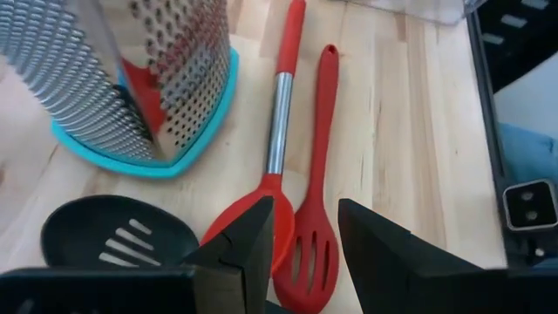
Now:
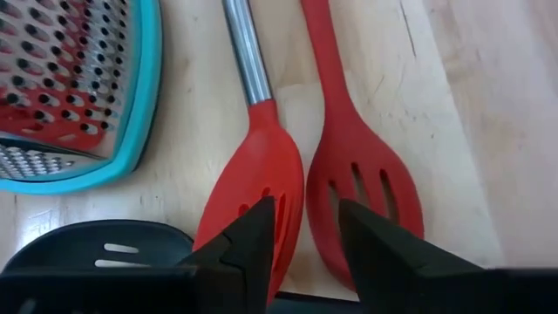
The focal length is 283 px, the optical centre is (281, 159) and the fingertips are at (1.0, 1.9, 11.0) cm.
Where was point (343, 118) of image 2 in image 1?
[315, 202]
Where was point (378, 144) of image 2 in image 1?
[329, 226]
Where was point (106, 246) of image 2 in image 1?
[131, 221]
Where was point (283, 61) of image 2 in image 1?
[292, 154]
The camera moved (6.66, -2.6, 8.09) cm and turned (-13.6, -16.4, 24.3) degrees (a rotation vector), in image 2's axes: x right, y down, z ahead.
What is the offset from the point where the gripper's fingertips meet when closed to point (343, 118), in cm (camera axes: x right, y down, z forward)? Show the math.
In image 1: (315, 202)
Lens distortion: small
Corrected for the turn = (315, 202) rotated by (13.6, 16.4, -24.3) degrees = (402, 99)
Shift in x = 402 − 343 = 59 px
Pixels from centre = 402 − 281 = 121 px
Depth = (focal length × move right − pixels from centre × move ahead) ÷ shift = (283 × 6.66 − 121 × 8.09) ÷ 59 = (1884.78 − 978.89) ÷ 59 = 905.89 ÷ 59 = 15.4 cm
Right of the camera = (x − centre x) × depth ÷ focal length = (343 − 281) × 15.4 ÷ 283 = 3.4 cm
Down from the camera = (y − centre y) × depth ÷ focal length = (118 − 159) × 15.4 ÷ 283 = -2.2 cm
Offset = (right, down, depth) − fingertips = (3.4, -2.2, 15.4) − (1.0, 1.9, 11.0) = (2.4, -4.1, 4.4) cm
Is that point where the fingertips would close? no
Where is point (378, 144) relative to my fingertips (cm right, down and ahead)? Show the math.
In image 1: (329, 226)
Lens distortion: small
Corrected for the turn = (329, 226) rotated by (13.6, 16.4, -24.3) degrees = (427, 117)
Shift in x = 427 − 378 = 49 px
Pixels from centre = 427 − 281 = 146 px
Depth = (focal length × move right − pixels from centre × move ahead) ÷ shift = (283 × 6.66 − 146 × 8.09) ÷ 49 = (1884.78 − 1181.14) ÷ 49 = 703.64 ÷ 49 = 14.4 cm
Right of the camera = (x − centre x) × depth ÷ focal length = (378 − 281) × 14.4 ÷ 283 = 4.9 cm
Down from the camera = (y − centre y) × depth ÷ focal length = (144 − 159) × 14.4 ÷ 283 = -0.8 cm
Offset = (right, down, depth) − fingertips = (4.9, -0.8, 14.4) − (1.0, 1.9, 11.0) = (3.9, -2.7, 3.4) cm
Is that point where the fingertips would close? no
